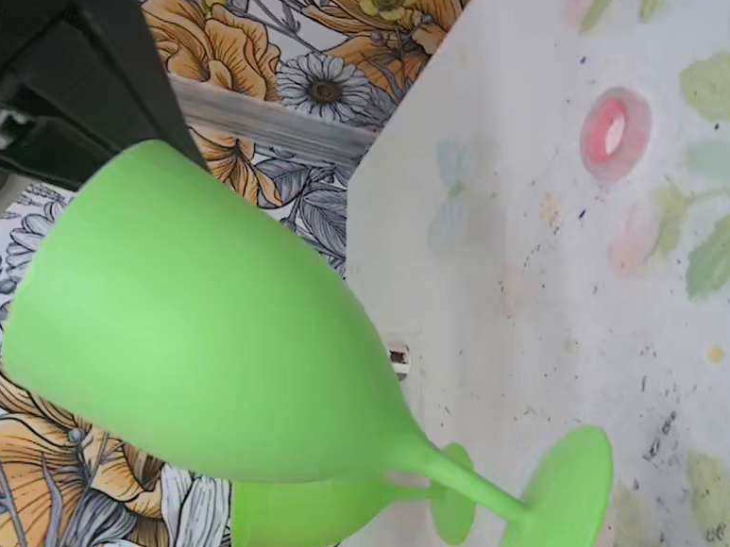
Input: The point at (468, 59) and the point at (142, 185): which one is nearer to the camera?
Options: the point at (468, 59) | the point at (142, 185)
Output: the point at (142, 185)
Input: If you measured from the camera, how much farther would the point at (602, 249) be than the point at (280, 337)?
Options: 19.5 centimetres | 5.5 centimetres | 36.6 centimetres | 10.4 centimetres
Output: 19.5 centimetres
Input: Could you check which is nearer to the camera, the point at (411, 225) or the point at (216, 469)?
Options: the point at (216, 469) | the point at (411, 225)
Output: the point at (216, 469)
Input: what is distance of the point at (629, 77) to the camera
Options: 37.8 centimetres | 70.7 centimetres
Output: 37.8 centimetres
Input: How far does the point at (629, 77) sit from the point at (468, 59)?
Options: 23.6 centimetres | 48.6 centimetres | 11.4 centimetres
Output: 23.6 centimetres
